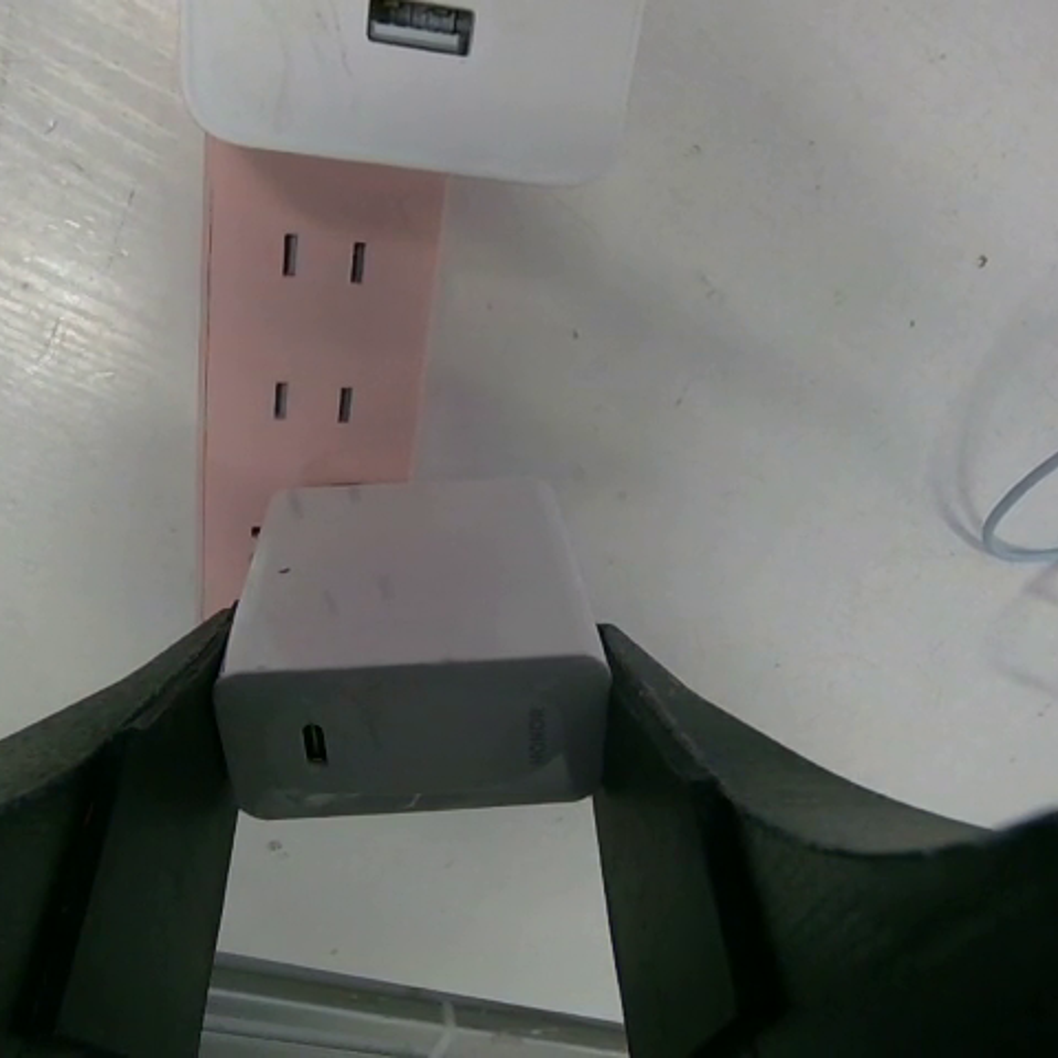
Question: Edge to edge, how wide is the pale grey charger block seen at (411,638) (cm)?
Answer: Roughly 5.1 centimeters.

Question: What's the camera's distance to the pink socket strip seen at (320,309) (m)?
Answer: I'd estimate 0.163 meters.

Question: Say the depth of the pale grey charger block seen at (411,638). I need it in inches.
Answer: The camera is 4.7 inches from the pale grey charger block seen at (411,638).

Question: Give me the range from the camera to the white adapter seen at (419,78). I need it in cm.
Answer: Depth: 10.2 centimeters.

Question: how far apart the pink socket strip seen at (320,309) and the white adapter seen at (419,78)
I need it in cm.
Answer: Estimated: 6.6 centimeters.

